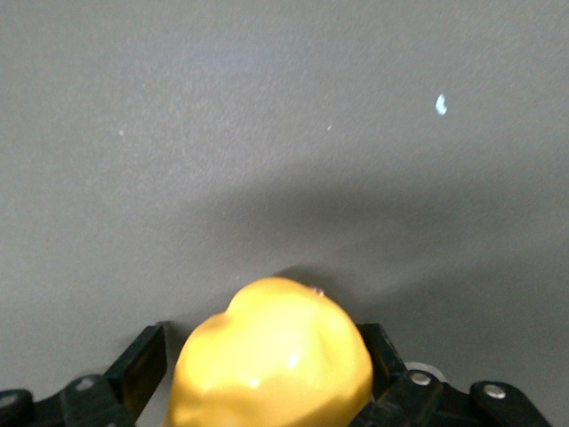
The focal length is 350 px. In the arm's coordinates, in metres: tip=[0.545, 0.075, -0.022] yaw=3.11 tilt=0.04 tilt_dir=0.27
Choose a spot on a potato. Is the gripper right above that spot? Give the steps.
Potato: at (271, 356)
Where the gripper would land: (265, 347)
Error right in the image ~ 0.007 m
Error up in the image ~ 0.021 m, after correcting for the viewing angle (in raw pixels, the point is below the landing spot)
Image right, in the arm's axes = (cos(yaw), sin(yaw)) = (cos(3.11), sin(3.11)) = (-1.000, 0.032)
Image up, in the arm's axes = (-sin(yaw), cos(yaw)) = (-0.032, -1.000)
Move = error right * image right + error up * image up = 0.007 * (-1.000, 0.032) + 0.021 * (-0.032, -1.000) = (-0.008, -0.021) m
Goal = tip + move = (0.545, 0.075) + (-0.008, -0.021) = (0.537, 0.054) m
Length of the move = sqrt((-0.008)**2 + (-0.021)**2) = 0.022 m
Lined up (within 0.02 m)? 0.022 >= 0.02, so no
